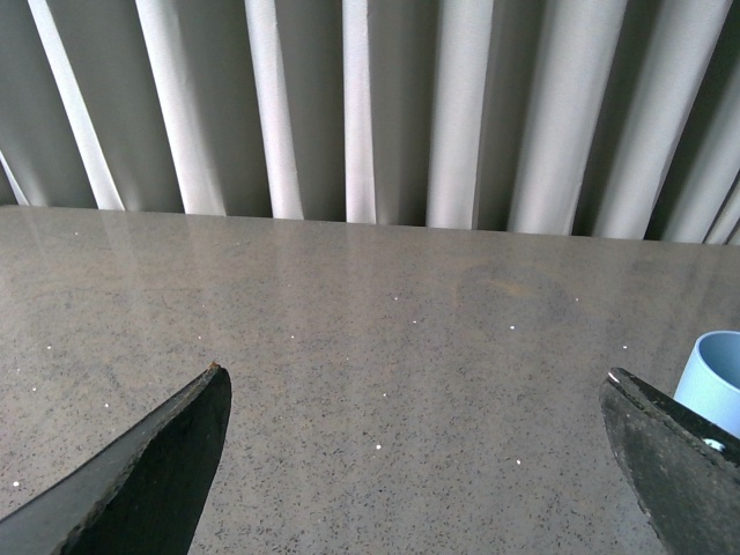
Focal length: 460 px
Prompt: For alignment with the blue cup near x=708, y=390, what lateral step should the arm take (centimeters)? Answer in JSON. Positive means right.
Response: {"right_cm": 22.2}

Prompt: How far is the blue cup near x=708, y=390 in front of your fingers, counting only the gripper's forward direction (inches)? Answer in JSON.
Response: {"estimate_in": 6.1}

